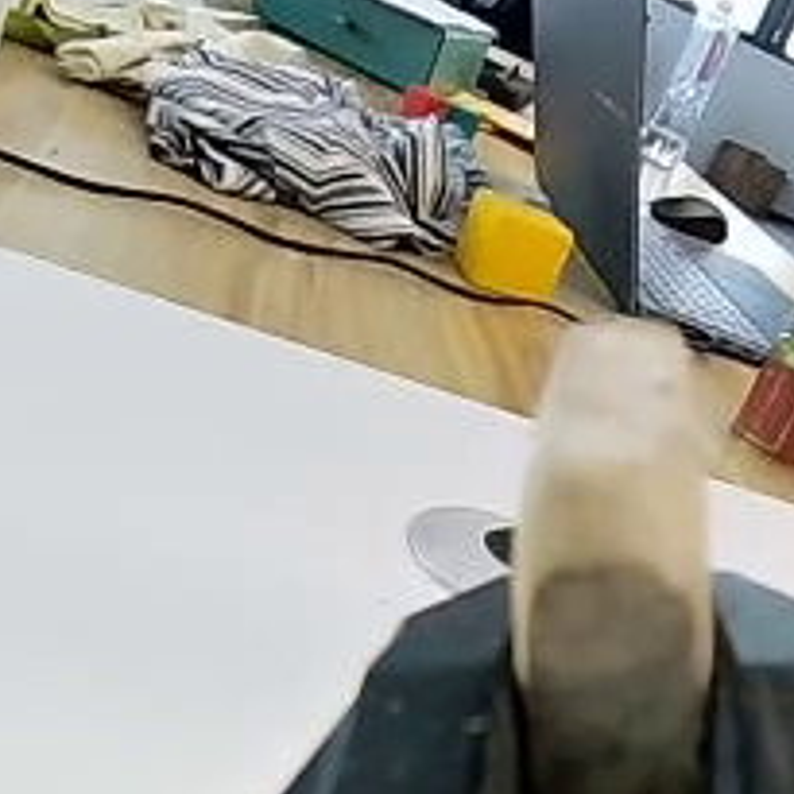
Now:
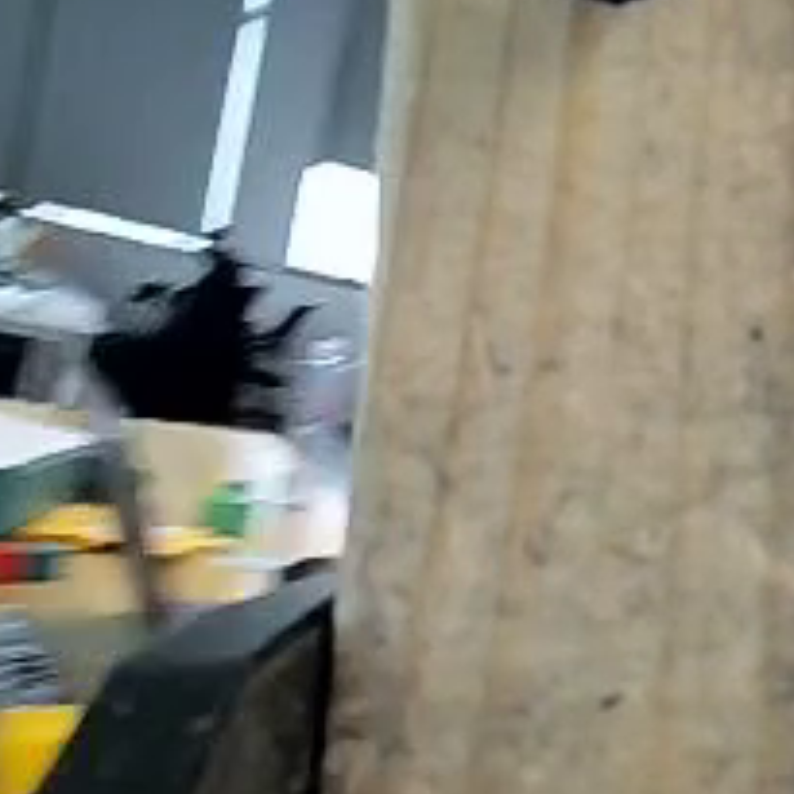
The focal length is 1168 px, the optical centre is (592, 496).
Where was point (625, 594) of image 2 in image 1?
moved
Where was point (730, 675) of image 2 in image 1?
moved
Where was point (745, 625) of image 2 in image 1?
moved
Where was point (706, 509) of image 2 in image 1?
moved
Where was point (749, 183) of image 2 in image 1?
moved
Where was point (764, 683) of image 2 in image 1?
moved
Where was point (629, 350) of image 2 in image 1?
moved
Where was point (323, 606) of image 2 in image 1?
on the gripper
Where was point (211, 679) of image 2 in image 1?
on the gripper
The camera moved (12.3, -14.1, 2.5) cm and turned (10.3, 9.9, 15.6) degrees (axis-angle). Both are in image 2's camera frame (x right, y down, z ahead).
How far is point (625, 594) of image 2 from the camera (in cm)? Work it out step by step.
Match in image 1: it moved, so can't triangulate
Depth ≈ 8.0 cm
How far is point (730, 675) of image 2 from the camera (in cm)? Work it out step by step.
Match in image 1: it moved, so can't triangulate
Depth ≈ 7.8 cm
